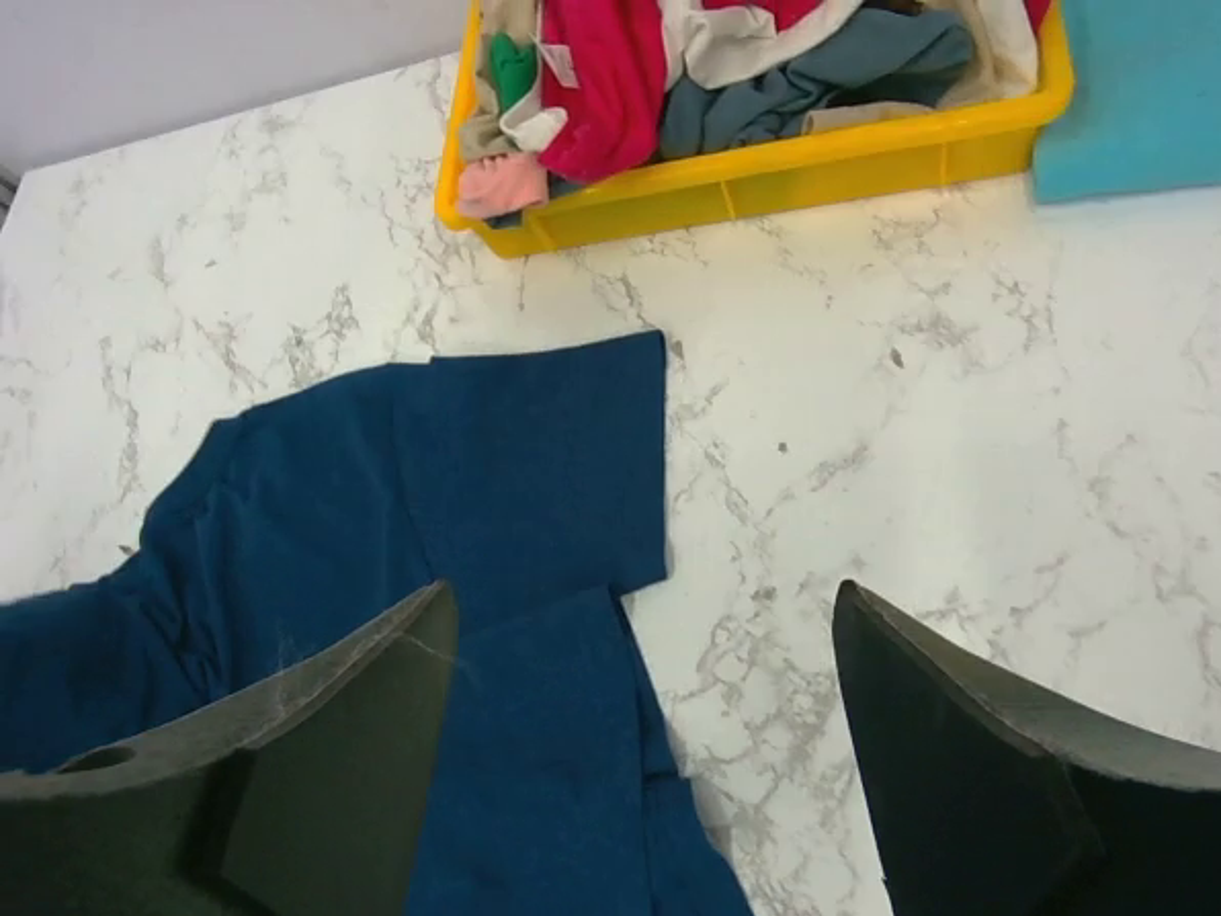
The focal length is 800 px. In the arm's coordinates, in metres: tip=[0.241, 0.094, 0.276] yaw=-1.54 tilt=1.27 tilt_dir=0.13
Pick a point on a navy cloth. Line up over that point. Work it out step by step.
Navy cloth: pixel (886, 56)
Where the gripper would land: (816, 739)
Offset right in the image ≈ 0.074 m
Offset up in the image ≈ 0.329 m
Image right, in the arm's axes = (cos(yaw), sin(yaw)) = (cos(-1.54), sin(-1.54)) = (0.031, -1.000)
Image up, in the arm's axes = (-sin(yaw), cos(yaw)) = (1.000, 0.031)
Move = offset right * image right + offset up * image up = 0.074 * (0.031, -1.000) + 0.329 * (1.000, 0.031) = (0.331, -0.064) m
New position = tip + move = (0.241, 0.094) + (0.331, -0.064) = (0.572, 0.030) m
Distance to move = sqrt(0.331^2 + (-0.064)^2) = 0.337 m
Lined up before the move (within 0.02 m)? 0.337 >= 0.02, so no
